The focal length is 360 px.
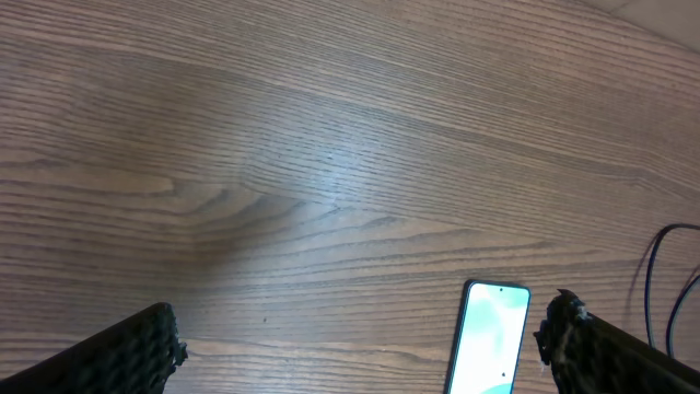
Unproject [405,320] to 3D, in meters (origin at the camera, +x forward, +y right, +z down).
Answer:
(0.335, 0.051, 0.115)

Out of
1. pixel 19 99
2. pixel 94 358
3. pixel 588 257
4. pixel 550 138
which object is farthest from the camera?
pixel 588 257

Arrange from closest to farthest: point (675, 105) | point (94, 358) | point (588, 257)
point (94, 358) < point (588, 257) < point (675, 105)

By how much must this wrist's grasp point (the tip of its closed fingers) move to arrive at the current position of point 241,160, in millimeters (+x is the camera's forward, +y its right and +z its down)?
(188, -87, -64)

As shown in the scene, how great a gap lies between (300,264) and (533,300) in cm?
25.6

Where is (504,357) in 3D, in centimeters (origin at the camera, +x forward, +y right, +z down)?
(36.0, 15.7, 16.2)

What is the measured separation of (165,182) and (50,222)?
0.262 ft

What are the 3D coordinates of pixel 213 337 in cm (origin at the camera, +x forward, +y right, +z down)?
(28.5, -11.1, 11.3)

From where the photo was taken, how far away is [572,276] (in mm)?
393

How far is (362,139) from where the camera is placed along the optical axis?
1.022ft

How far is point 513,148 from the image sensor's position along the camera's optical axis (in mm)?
359

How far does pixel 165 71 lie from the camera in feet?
0.865

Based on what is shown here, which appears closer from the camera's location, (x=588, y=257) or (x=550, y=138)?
(x=550, y=138)

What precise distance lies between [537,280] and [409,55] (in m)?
0.269

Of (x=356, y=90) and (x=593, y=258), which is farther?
(x=593, y=258)

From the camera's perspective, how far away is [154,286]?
270 mm

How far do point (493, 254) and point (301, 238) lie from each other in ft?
0.647

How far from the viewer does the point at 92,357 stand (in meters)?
0.065

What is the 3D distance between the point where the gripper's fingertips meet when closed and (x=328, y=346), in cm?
24.1

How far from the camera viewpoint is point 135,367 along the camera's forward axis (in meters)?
0.077

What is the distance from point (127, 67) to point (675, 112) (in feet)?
1.902

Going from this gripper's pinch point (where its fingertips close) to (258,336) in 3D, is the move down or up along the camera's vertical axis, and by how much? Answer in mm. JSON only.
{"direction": "down", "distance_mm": 82}

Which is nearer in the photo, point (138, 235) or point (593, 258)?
point (138, 235)

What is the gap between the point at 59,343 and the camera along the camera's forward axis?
0.834 ft

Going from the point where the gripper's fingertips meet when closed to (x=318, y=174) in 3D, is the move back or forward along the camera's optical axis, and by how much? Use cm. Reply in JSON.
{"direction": "forward", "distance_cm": 20.7}

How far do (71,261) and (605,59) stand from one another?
1.765ft

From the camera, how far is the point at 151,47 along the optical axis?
260 millimetres
